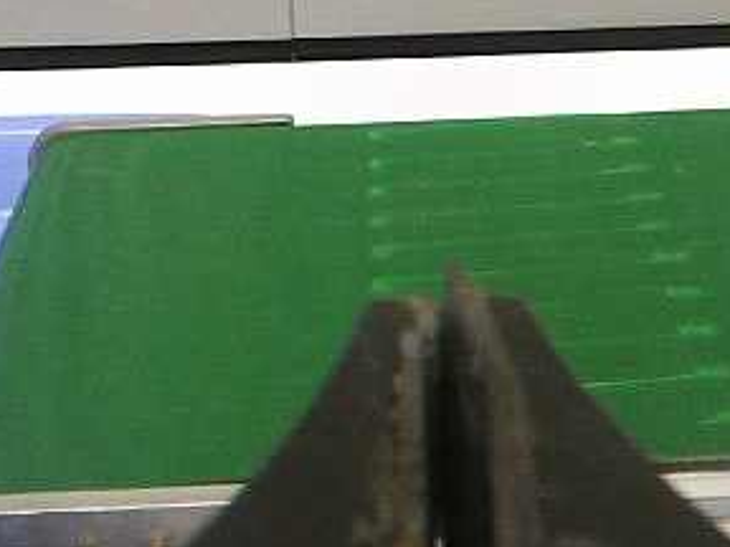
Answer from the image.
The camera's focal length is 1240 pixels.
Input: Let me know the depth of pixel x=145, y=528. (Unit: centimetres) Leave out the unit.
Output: 26.7
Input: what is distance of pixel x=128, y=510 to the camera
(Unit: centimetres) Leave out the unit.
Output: 26.7
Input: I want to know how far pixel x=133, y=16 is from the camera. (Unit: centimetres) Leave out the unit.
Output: 58.0
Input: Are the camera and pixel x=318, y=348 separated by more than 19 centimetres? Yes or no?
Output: yes
